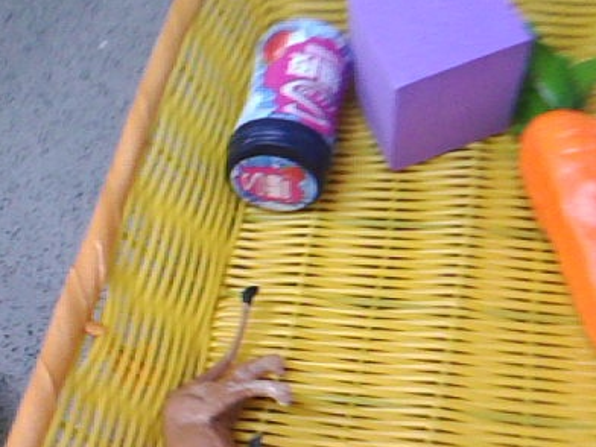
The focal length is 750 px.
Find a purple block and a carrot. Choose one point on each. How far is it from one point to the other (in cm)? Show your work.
Purple block: pixel (441, 40), depth ~ 32.1 cm
Carrot: pixel (570, 158), depth ~ 31.6 cm
Difference in the image plane ~ 7.4 cm
Depth difference = 32.1 - 31.6 = 0.5 cm
Total distance = sqrt(difference in the image plane**2 + depth difference**2) = sqrt(7.4**2 + 0.5**2) = 7.4 cm
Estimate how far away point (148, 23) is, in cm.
45.1
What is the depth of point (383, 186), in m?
0.365
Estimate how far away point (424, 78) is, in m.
0.315
